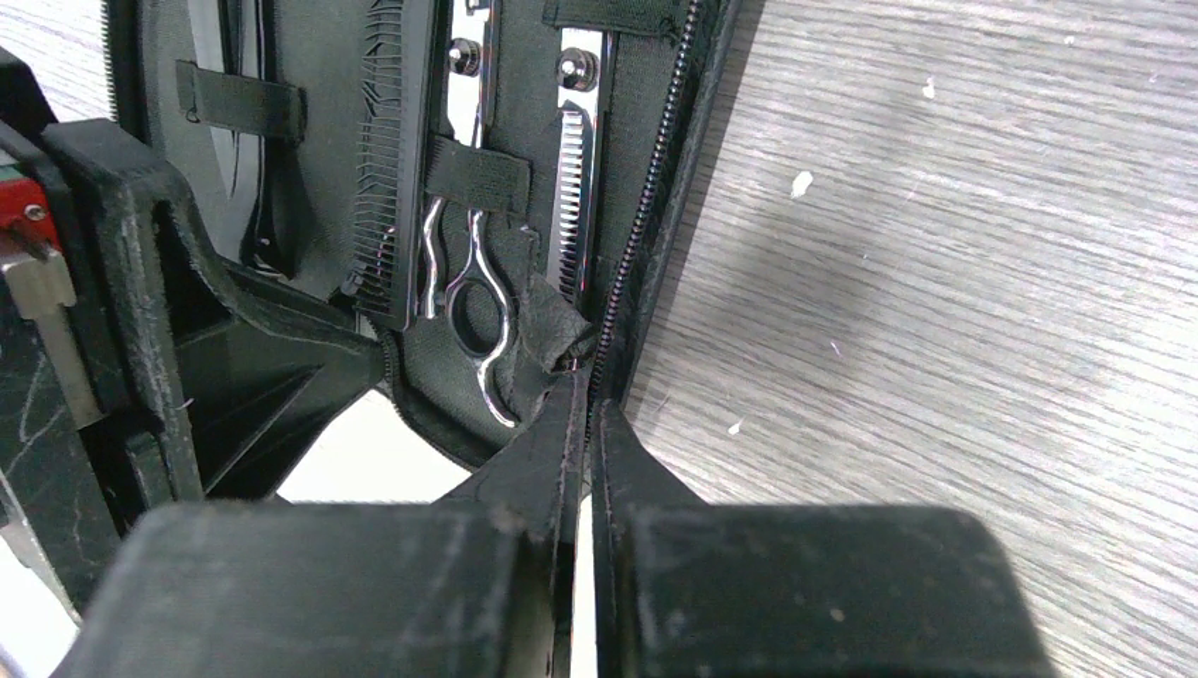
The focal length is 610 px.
A gripper closing on the strap located at <235, 102> needs an opening of about 1.6 cm.
From the lens, the strap located at <235, 102> is about 18.2 cm away.
